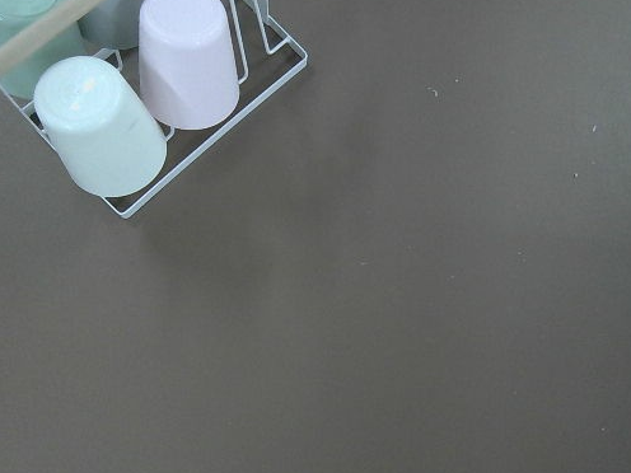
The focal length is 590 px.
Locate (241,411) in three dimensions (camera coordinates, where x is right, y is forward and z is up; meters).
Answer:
(-0.063, 0.502, -0.148)

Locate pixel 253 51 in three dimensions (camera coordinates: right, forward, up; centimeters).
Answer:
(-5.9, 57.8, 17.8)

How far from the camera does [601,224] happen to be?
1.842 ft

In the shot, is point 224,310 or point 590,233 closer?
point 224,310

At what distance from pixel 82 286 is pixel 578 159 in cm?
47.9

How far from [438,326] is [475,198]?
5.03 inches

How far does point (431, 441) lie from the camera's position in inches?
19.91

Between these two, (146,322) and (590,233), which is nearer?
(146,322)

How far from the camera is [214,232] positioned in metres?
0.537

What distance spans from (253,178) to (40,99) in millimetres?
206

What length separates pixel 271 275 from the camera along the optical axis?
531 mm

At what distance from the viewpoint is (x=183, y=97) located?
0.437 m

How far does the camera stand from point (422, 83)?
58.4 centimetres

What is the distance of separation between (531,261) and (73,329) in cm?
41.4

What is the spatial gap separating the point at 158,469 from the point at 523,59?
20.32 inches

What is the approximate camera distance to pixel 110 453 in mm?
489

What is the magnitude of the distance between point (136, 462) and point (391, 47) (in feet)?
1.463

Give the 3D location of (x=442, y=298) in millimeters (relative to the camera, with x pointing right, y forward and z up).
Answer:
(116, 536, -56)

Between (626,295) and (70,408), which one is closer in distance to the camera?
(70,408)

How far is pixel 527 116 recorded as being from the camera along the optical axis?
583mm

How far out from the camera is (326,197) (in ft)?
1.807
